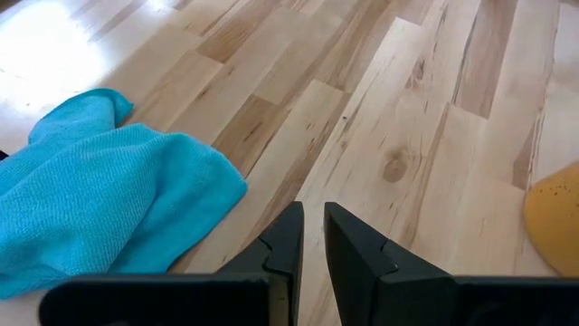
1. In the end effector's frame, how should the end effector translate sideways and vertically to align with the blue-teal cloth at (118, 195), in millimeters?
left by 119 / down by 24
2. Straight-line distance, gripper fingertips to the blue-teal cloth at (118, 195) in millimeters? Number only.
139
